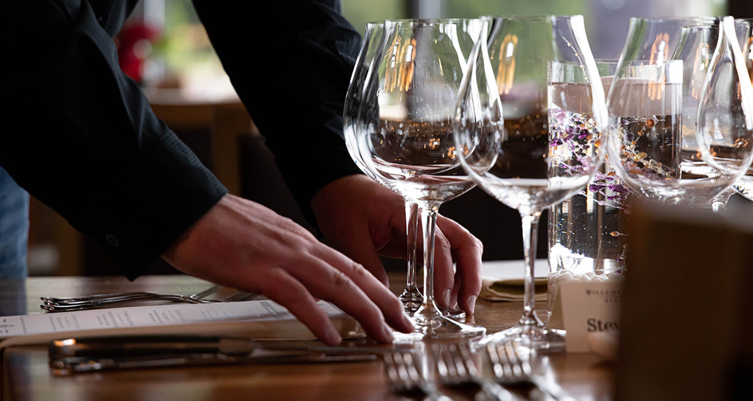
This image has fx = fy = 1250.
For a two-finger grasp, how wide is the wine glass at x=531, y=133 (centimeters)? approximately 8.8 centimeters
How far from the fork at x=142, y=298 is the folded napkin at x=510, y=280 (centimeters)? approximately 30.0 centimeters
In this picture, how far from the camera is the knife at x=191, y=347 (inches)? approximately 30.3 inches
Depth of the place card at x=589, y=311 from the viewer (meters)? approximately 0.806 meters
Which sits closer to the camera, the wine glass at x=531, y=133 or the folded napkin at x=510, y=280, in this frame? the wine glass
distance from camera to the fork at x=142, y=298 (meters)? approximately 0.980 meters
